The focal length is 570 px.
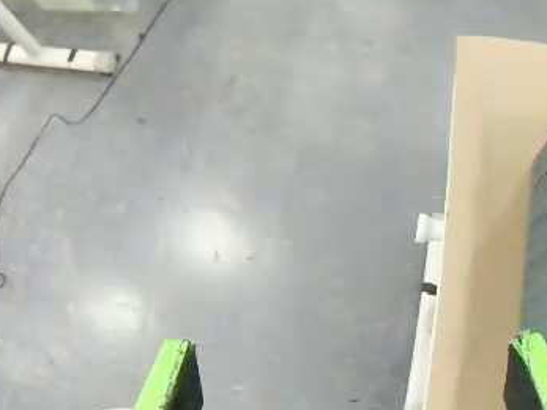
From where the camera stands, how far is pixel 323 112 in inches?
56.85

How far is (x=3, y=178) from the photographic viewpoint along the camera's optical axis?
1557 mm

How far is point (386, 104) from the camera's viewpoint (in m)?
1.424

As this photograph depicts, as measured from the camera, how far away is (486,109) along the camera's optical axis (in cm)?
50.5

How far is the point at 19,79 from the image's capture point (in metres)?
1.626

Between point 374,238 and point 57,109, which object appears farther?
point 57,109

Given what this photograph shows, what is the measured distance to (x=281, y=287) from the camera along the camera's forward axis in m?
1.366

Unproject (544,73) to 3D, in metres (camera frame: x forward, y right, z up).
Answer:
(0.505, 0.263, 0.127)

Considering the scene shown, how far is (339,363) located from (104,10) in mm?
1203

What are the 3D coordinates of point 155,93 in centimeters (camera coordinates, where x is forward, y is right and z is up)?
(153.1, -32.8, 30.0)

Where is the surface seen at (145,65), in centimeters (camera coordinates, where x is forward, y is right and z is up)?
(155.6, -36.4, 38.7)

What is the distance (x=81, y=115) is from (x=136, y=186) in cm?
28.6

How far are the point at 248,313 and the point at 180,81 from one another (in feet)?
2.118

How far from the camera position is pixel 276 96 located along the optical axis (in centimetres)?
147.4

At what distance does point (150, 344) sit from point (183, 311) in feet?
0.399

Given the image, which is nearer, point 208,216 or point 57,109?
point 208,216

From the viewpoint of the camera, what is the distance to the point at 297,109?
4.777ft

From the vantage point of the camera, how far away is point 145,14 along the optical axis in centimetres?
160.0

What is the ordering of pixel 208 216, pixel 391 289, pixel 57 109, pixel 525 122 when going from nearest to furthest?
pixel 525 122, pixel 391 289, pixel 208 216, pixel 57 109

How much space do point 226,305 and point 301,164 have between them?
393mm

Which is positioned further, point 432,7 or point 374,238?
point 432,7

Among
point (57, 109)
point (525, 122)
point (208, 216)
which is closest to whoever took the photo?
point (525, 122)

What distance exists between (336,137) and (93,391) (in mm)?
903
